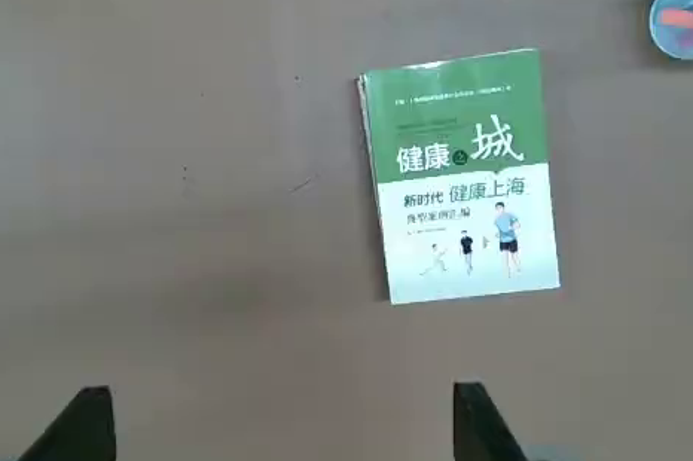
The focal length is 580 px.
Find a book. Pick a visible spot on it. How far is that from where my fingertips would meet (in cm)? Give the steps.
Where the fingertips would meet: pixel (288, 387), depth ≈ 15.6 cm
Book: pixel (455, 130), depth ≈ 57.4 cm
Ahead = object depth - fingertip depth = 57.4 - 15.6 = 41.8 cm
Right of the fingertips ≈ 14.4 cm
Down from the fingertips ≈ -11.0 cm
Total distance = √(ahead² + right² + down²) = √(41.8² + 14.4² + (-11.0)²) = 45.6 cm
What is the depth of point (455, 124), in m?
0.573
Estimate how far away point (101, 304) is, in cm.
64.6
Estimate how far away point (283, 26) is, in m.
0.609
